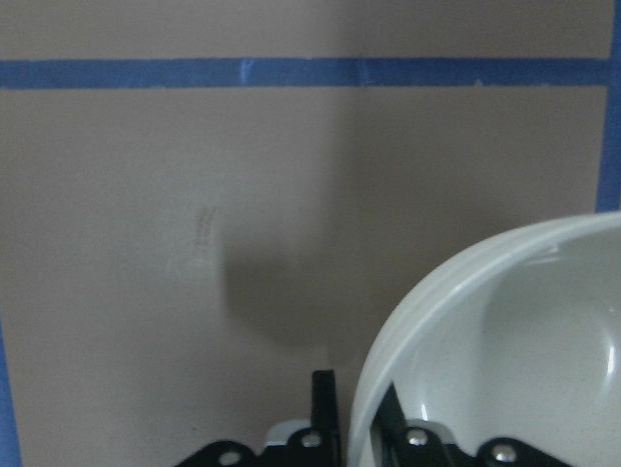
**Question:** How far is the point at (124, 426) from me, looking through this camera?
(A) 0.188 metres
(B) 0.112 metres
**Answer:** A

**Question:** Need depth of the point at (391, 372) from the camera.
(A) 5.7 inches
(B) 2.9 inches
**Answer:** A

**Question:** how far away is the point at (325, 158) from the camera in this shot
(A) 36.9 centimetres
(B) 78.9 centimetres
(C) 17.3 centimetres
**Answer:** C

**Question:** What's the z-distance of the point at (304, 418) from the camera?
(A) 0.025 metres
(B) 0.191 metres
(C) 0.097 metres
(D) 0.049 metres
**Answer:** B

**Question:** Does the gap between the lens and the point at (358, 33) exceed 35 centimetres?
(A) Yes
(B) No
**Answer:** B

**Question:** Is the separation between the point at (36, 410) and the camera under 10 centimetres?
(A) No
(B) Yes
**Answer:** A

